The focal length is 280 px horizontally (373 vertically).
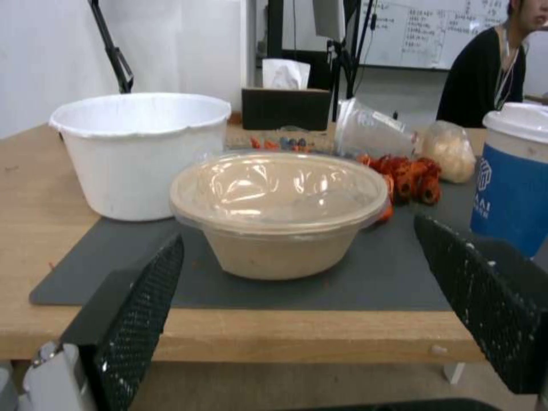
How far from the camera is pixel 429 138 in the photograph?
49.6cm

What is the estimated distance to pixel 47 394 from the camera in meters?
0.058

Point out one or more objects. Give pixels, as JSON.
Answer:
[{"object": "shallow beige bowl", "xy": [280, 214]}]

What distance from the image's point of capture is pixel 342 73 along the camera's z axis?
2.527m

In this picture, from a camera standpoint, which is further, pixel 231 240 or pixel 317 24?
pixel 317 24

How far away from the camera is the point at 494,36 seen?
1.590 metres

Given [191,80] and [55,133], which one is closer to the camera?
[55,133]

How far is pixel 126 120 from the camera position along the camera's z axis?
0.453m

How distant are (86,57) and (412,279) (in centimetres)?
87.0

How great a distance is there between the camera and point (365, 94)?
2.735 metres

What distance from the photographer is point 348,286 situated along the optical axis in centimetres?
26.4

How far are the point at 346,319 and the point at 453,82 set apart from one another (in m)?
1.951

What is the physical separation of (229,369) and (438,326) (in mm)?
1028

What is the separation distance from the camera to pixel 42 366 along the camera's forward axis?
0.195ft

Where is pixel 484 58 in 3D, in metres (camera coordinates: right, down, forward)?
(1.233, -0.659, 1.606)

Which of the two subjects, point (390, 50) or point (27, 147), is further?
point (390, 50)

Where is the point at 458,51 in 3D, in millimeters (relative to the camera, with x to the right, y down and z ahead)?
(1650, -1054, 2448)

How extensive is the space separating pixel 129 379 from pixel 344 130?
19.42 inches
